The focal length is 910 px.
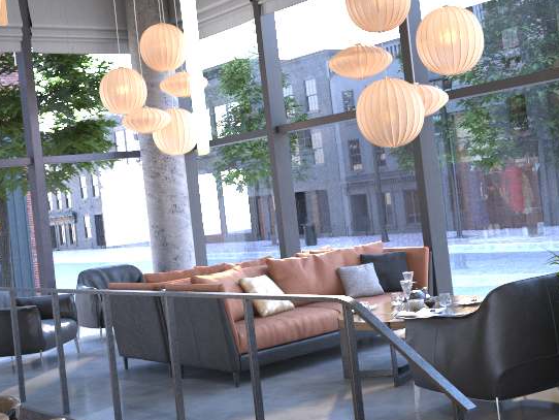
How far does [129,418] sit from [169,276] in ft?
5.59

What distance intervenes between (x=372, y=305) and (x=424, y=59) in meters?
1.82

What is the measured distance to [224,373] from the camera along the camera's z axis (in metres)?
7.19

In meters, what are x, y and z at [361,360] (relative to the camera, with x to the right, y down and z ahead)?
(0.63, 1.14, 7.01)

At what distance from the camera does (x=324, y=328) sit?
705cm

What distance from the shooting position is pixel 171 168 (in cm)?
1054

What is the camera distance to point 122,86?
29.7ft

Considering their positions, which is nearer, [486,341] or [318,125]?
[486,341]

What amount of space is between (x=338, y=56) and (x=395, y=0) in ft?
1.88

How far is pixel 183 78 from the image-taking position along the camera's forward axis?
8.76 meters

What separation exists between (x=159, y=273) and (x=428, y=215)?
2330mm

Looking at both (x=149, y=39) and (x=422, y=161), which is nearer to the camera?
(x=422, y=161)

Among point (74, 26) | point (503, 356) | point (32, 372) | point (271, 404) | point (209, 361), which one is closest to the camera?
point (503, 356)

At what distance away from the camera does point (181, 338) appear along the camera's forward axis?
276 inches

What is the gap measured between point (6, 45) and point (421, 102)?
5607 millimetres

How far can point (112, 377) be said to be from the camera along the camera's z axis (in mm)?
5788

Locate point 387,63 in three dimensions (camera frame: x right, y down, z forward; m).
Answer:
(0.78, -1.06, 6.54)

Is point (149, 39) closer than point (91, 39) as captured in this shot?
Yes

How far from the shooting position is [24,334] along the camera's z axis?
8.37 m

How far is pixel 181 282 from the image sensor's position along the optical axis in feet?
23.6

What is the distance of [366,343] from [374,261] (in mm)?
691

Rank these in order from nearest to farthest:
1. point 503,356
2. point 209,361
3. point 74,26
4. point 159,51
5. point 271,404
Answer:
point 503,356 → point 271,404 → point 209,361 → point 159,51 → point 74,26

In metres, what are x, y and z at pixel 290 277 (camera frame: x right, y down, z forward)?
(0.09, 0.55, 7.58)
